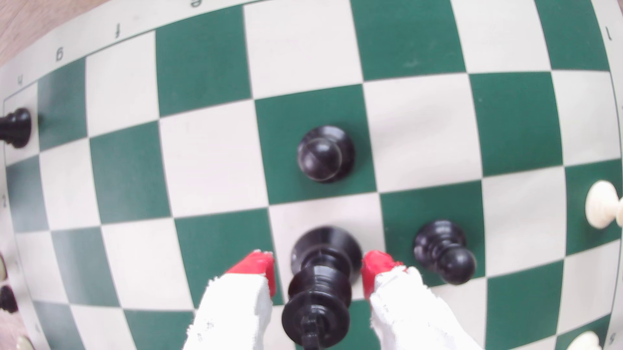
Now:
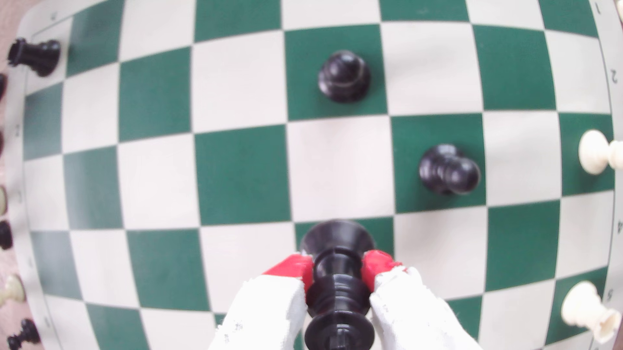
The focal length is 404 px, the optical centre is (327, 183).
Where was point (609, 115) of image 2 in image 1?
[619, 159]
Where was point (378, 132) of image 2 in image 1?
[367, 211]
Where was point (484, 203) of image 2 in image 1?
[483, 275]
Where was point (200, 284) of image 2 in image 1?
out of view
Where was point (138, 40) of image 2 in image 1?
[104, 114]
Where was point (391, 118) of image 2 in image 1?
[381, 195]
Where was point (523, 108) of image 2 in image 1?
[526, 168]
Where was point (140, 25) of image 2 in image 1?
[105, 96]
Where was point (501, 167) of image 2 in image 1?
[502, 235]
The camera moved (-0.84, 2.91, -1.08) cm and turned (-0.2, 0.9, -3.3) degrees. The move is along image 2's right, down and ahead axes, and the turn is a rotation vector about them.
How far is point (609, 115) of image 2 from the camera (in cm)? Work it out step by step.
Same point in image 1: (619, 159)
Lens distortion: too large to triangulate
Estimated depth: about 14.2 cm
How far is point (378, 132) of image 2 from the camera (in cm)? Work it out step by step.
Same point in image 1: (367, 211)
Lens distortion: small
With the camera's turn undone = (367, 211) rotated by (0.2, -0.9, 3.3) degrees = (359, 212)
Parallax in y = 212 - 132 = 80 px
Pixels from centre = 212 - 183 = 29 px
Depth = (focal length * move down - pixels from centre * move ahead) / parallax = (404 * 2.91 - 29 * (-1.08)) / 80 = (1175.64 - (-31.32)) / 80 = 1206.96 / 80 = 15.1 cm
